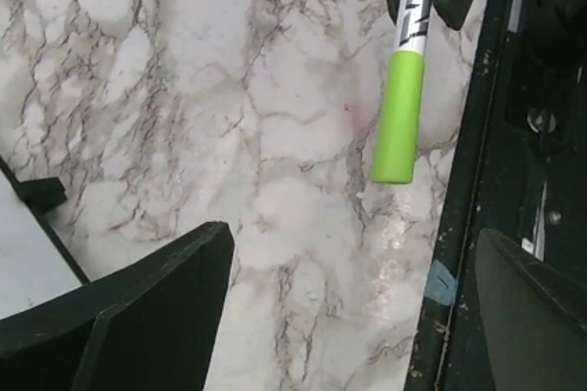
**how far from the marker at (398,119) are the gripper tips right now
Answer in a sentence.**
The gap between the jaw tips and the marker at (398,119) is about 38 millimetres.

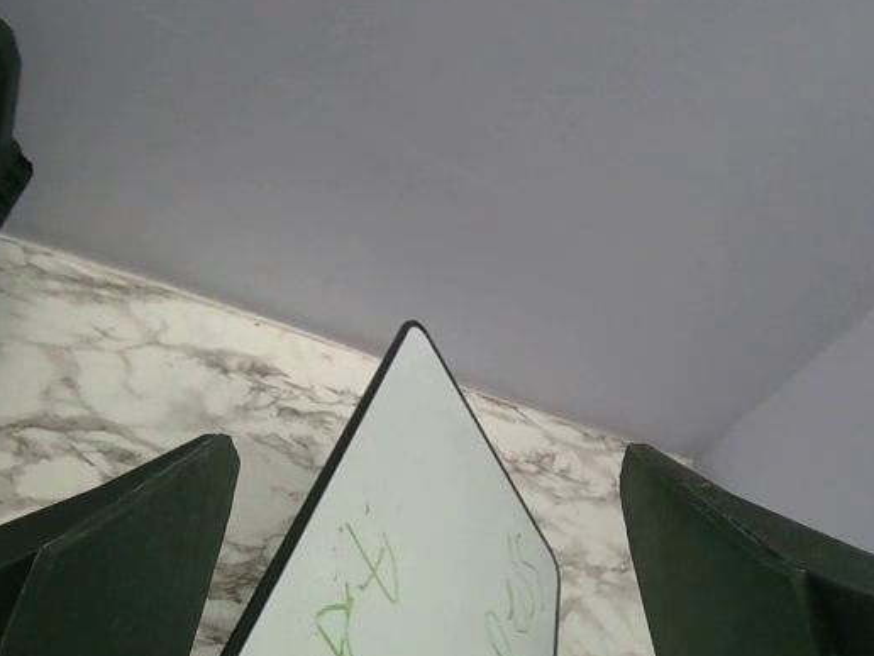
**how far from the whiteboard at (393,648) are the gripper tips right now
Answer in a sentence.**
The gap between the jaw tips and the whiteboard at (393,648) is about 248 millimetres.

